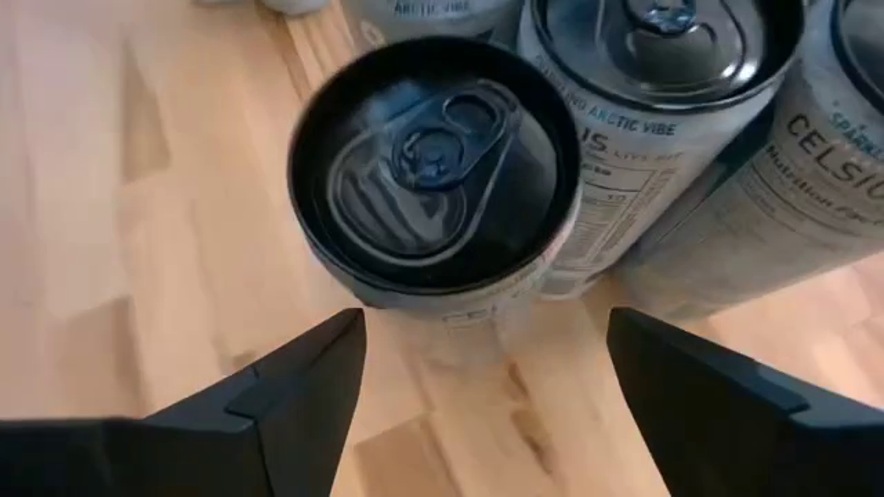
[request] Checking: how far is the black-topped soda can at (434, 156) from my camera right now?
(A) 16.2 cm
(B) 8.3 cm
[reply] (B) 8.3 cm
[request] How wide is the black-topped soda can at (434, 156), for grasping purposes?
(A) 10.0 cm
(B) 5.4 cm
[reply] (B) 5.4 cm
